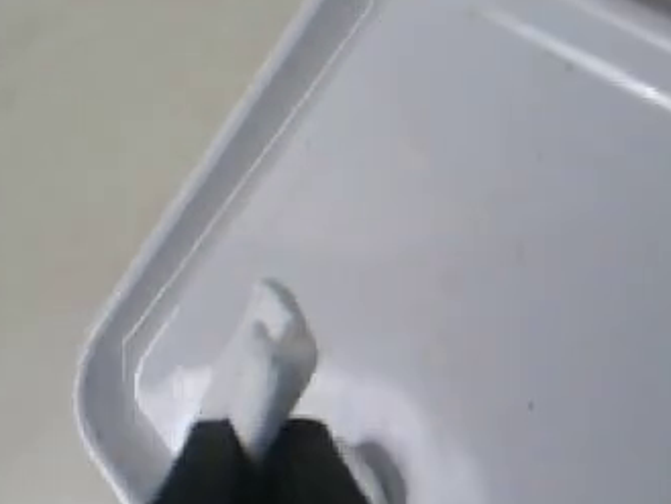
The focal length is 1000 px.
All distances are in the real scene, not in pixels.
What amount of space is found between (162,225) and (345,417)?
3.58 inches

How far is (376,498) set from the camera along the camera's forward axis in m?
0.252

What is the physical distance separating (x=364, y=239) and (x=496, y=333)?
49 millimetres

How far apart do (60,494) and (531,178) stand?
183mm

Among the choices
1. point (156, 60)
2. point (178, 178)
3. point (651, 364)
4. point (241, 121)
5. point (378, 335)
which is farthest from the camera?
point (156, 60)

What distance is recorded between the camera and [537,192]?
25.4 centimetres

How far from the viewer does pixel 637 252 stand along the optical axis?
236 millimetres

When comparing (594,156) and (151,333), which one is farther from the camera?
(151,333)

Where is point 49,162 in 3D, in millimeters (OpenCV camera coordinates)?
(-108, -34, 372)

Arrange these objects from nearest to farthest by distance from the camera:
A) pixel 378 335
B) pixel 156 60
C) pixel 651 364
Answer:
pixel 651 364 → pixel 378 335 → pixel 156 60

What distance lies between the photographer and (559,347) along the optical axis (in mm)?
241

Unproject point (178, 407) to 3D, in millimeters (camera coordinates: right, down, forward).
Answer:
(-48, 47, 304)

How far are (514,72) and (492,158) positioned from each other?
2.4cm

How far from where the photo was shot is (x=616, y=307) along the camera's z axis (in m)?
0.236

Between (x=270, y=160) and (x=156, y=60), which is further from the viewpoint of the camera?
(x=156, y=60)

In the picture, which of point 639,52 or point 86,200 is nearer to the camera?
point 639,52

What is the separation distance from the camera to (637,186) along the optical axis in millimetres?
240

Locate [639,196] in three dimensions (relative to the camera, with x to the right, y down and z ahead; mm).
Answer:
(70, -13, 239)

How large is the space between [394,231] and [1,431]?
16.8 cm

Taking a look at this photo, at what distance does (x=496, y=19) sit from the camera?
27.4cm

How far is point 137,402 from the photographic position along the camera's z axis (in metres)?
0.314

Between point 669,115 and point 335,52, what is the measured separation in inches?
4.08

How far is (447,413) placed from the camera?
25.3 centimetres
